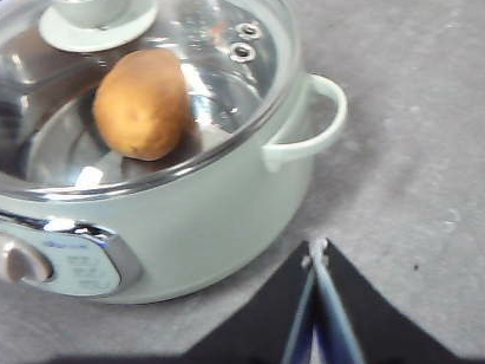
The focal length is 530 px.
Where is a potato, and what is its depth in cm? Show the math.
Location: (143, 110)
Endpoints: (129, 54), (152, 160)
Apparent size = sqrt((152 - 129)^2 + (160 - 54)^2) = 108 px
Real size: about 8.1 cm
Depth = focal length * real size / apparent size = 530 * 8.1 / 108 = 39.8 cm
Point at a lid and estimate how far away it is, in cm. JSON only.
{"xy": [14, 129], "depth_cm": 40.1}
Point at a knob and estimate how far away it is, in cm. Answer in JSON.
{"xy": [17, 261], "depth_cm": 30.0}
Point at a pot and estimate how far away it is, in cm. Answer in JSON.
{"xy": [72, 218], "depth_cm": 28.1}
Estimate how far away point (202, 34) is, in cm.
43.1
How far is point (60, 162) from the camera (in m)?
0.42
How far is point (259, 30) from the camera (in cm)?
37.5
